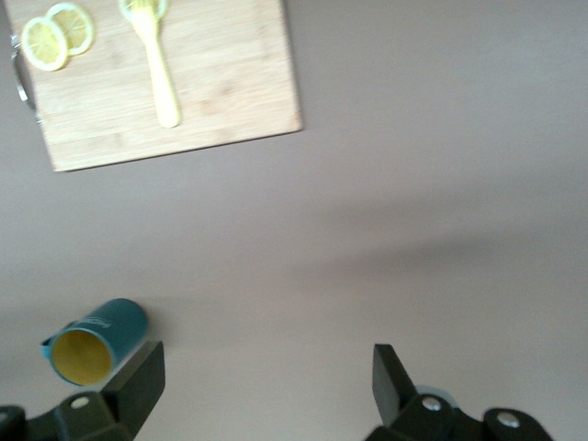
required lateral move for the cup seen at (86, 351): left
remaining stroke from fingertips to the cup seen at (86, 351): 29.7 centimetres
